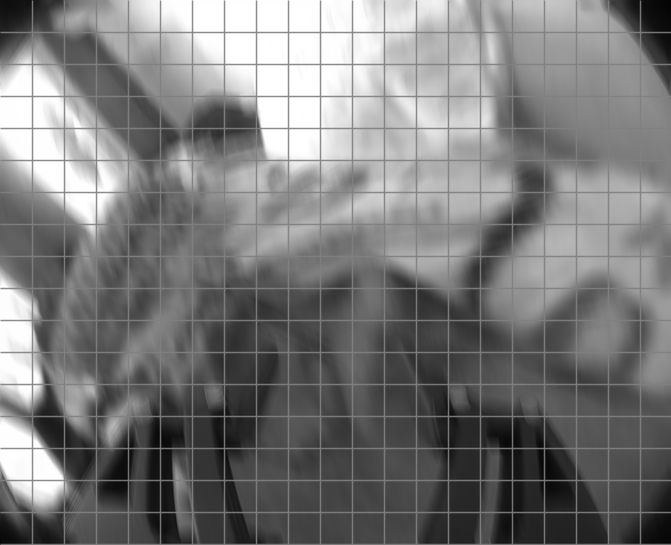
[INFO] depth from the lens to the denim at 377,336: 17 centimetres
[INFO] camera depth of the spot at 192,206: 48 centimetres
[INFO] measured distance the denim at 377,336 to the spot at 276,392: 9 centimetres
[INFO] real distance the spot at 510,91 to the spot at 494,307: 27 centimetres
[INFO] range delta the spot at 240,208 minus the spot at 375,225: 14 centimetres
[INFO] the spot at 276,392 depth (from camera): 18 centimetres
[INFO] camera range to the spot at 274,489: 14 centimetres
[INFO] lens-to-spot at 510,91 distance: 20 centimetres
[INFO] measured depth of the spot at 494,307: 17 centimetres
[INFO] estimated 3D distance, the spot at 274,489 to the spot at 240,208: 39 centimetres
